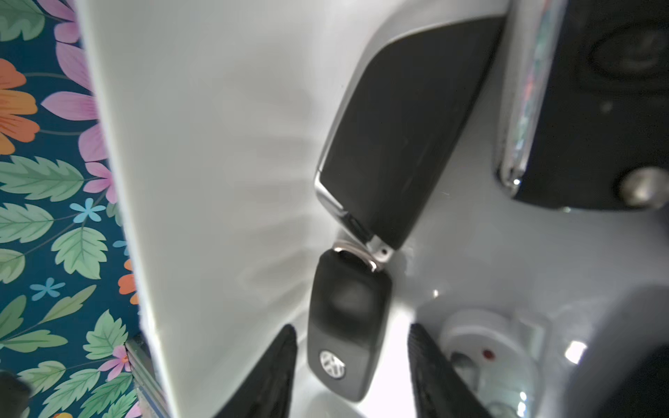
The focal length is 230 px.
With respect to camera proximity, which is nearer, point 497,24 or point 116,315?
point 497,24

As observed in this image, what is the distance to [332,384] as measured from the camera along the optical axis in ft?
0.337

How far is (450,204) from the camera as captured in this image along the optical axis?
7.8 centimetres

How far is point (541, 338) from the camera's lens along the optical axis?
71mm

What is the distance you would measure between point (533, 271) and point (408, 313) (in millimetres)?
45

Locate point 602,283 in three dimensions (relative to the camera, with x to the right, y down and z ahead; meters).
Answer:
(0.069, 0.020, 0.062)

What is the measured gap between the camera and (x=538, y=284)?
2.76 inches

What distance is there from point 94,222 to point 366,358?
0.419 meters

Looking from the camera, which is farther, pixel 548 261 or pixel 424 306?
pixel 424 306

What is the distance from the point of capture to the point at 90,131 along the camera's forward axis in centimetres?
29.0

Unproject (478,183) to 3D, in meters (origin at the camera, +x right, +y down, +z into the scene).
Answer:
(0.042, -0.006, 0.072)

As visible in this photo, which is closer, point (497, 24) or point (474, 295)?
point (497, 24)

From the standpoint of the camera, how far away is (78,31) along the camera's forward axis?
0.857 ft

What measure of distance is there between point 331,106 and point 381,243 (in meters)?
0.047

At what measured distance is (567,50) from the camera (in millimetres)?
48

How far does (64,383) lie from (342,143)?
0.549 metres

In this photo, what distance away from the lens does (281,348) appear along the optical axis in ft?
0.285
